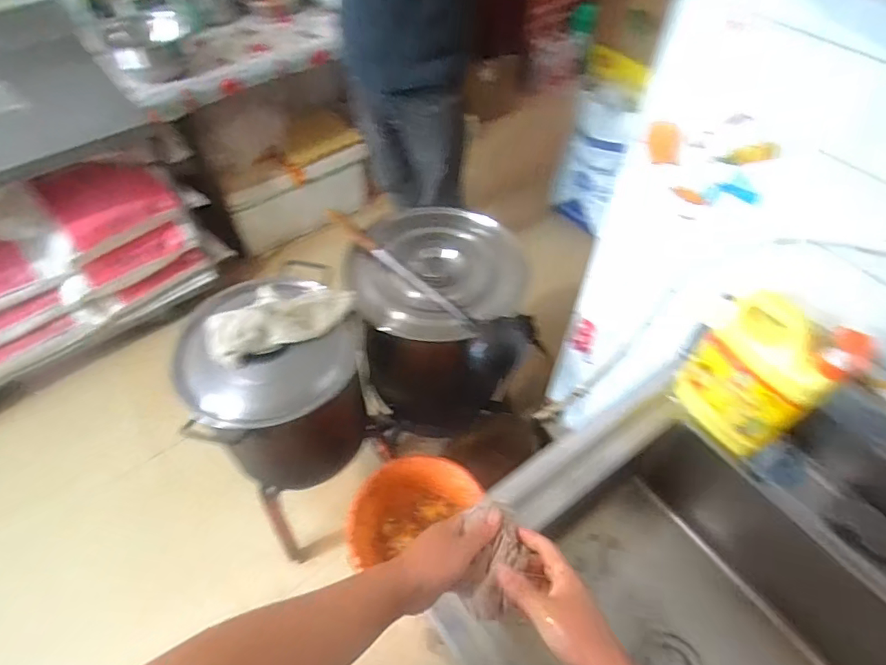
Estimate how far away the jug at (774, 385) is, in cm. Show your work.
Opposite edges: (730, 454), (855, 329)
Physical size ≈ 23.8 cm
Size in the image = √((855 − 730)² + (454 − 329)²) = 177 px
Focal length ≈ 500 px
Distance from the camera = focal length × physical size ÷ size in the image = 500 × 23.8 ÷ 177 = 67.2 cm
